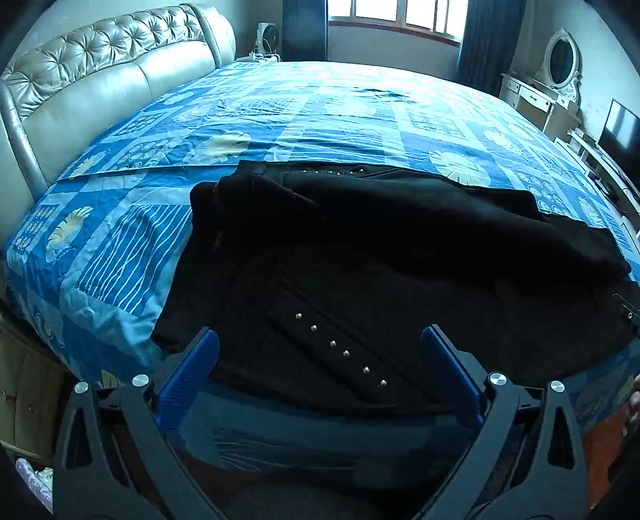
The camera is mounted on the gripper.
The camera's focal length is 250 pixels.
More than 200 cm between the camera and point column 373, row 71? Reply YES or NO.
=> NO.
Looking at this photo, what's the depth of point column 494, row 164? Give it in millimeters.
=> 383
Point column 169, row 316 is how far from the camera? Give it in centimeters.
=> 17.2
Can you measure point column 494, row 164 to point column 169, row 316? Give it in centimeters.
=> 57.6
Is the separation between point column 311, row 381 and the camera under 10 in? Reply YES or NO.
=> YES.
